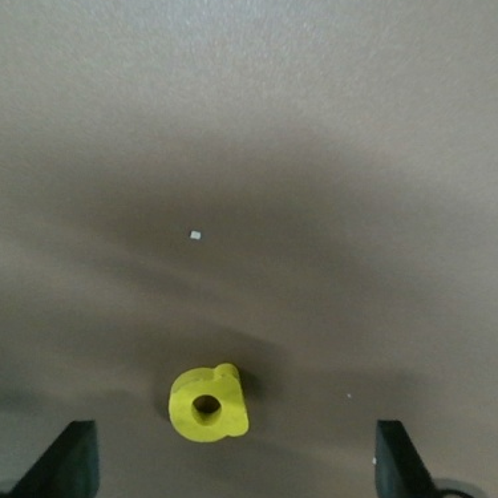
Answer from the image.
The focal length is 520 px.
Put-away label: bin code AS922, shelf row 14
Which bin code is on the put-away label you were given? The bin code is AS922.
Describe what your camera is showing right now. A yellow piece with a round hole through it, shaped like a letter, lies on a plain greyish-brown surface between two dark gripper fingertips, with a few tiny white specks nearby.
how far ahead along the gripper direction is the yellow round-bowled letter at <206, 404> To be level with the yellow round-bowled letter at <206, 404>, the gripper must still advance 13 mm.
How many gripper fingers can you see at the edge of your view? Two
